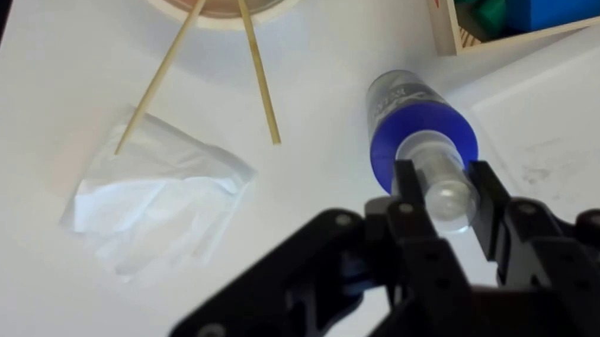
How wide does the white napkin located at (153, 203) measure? Roughly 114 millimeters.
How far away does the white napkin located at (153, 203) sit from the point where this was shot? Roughly 346 millimeters.
